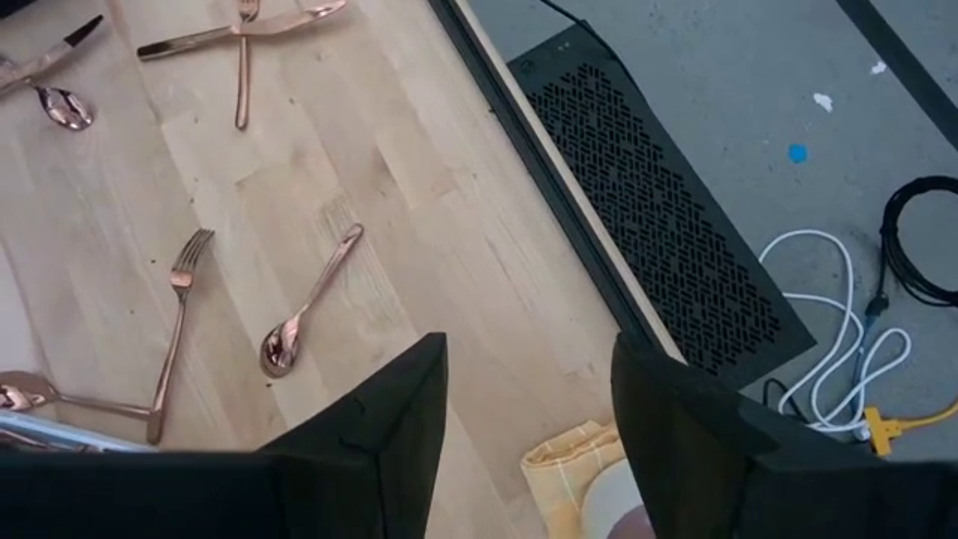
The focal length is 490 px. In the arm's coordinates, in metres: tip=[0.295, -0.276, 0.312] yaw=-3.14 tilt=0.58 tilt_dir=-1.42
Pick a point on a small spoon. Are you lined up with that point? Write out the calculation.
Small spoon: at (307, 307)
Spot straight below the gripper: (527, 373)
Gap right in the picture ≈ -0.201 m
Gap up in the picture ≈ 0.058 m
Picture right, in the arm's axes = (cos(yaw), sin(yaw)) = (cos(-3.14), sin(-3.14)) = (-1.000, -0.002)
Picture up, in the arm's axes = (-sin(yaw), cos(yaw)) = (0.002, -1.000)
Move = gap right × picture right + gap up × picture up = -0.201 × (-1.000, -0.002) + 0.058 × (0.002, -1.000) = (0.201, -0.058) m
Target = tip + move = (0.295, -0.276) + (0.201, -0.058) = (0.496, -0.334) m
Length of the move = √(0.201² + (-0.058)²) = 0.209 m
Lined up (within 0.02 m)? 0.209 ≥ 0.02, so no
